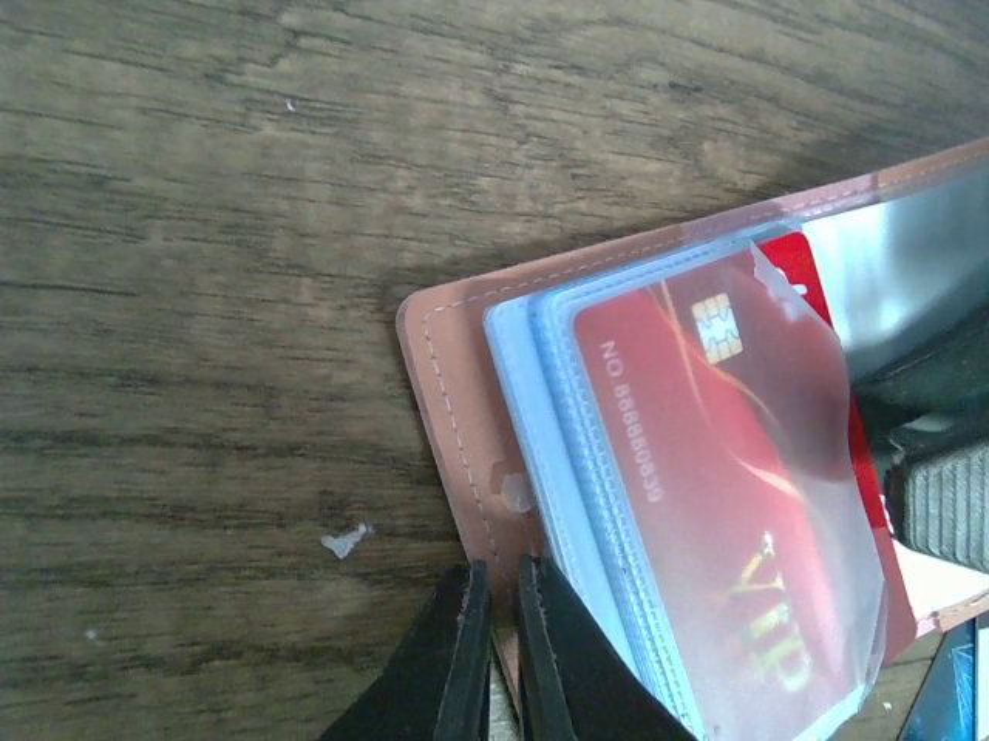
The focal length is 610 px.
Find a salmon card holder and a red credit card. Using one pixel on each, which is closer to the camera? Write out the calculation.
Salmon card holder: at (873, 224), depth: about 12.4 cm
Red credit card: at (708, 378), depth: about 10.2 cm
Comparison: 10.2 < 12.4
Closer to the camera: red credit card
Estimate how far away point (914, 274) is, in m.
0.125
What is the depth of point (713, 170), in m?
0.122
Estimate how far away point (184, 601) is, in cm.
8.2
